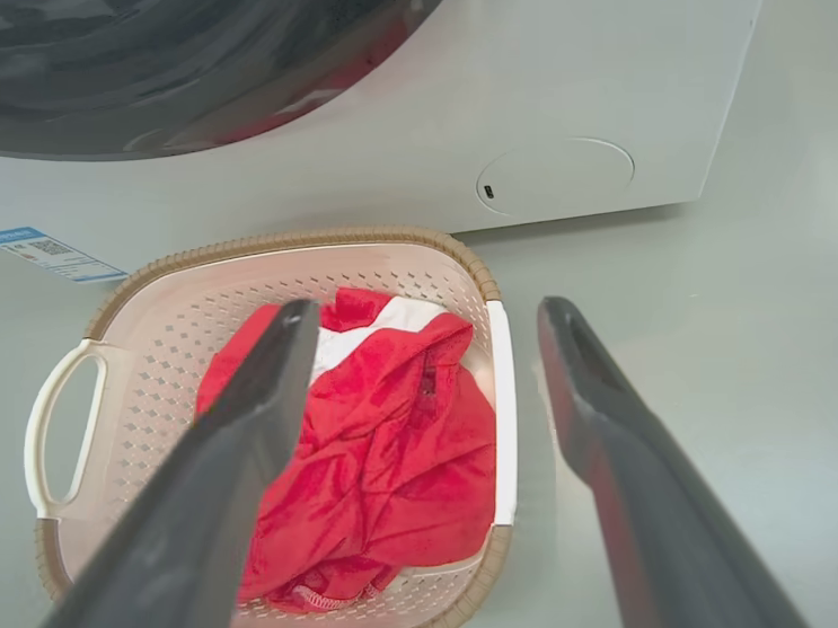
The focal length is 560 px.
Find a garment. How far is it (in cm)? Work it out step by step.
Position in the image: (380, 496)
Endpoints: (353, 600), (431, 305)
Size in the image = √((431 − 353)² + (600 − 305)²) = 305 px
Real size ≈ 19.4 cm
Depth = focal length × real size / size in the image = 560 × 19.4 / 305 = 35.6 cm
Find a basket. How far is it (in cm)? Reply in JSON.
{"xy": [179, 307], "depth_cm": 42.3}
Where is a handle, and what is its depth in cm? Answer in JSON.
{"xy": [114, 357], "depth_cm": 39.8}
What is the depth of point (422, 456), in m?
0.350
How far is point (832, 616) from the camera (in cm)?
33.4
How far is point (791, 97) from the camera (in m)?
0.489
